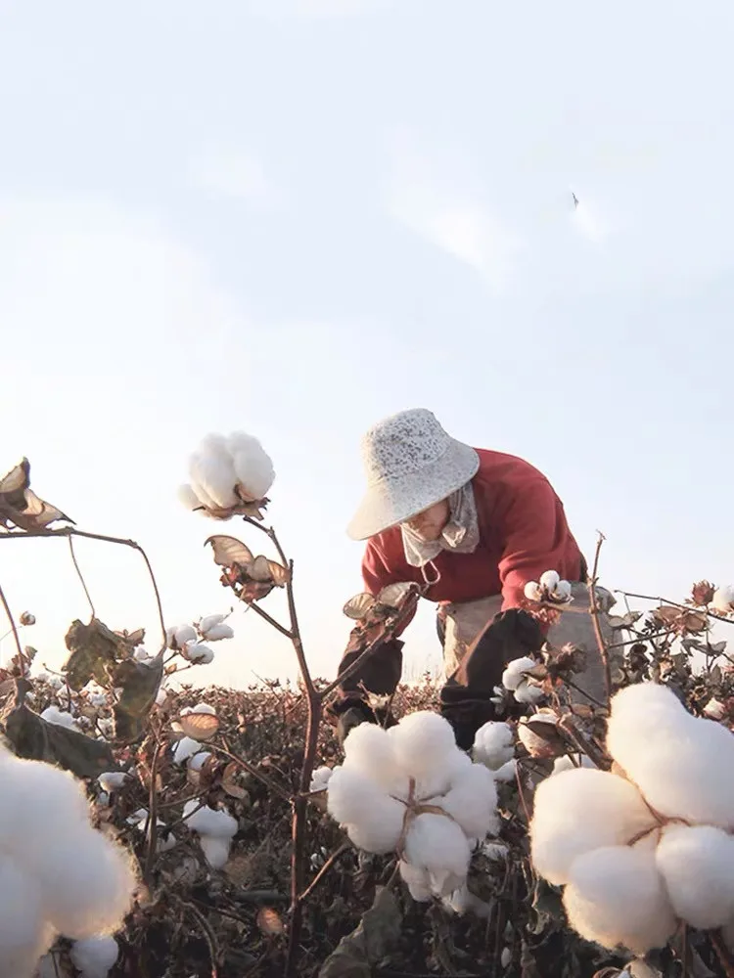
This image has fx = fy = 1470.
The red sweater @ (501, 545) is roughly 1.5 feet across.
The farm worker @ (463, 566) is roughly 1.5 feet across.
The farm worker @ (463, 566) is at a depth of 10.9 feet.
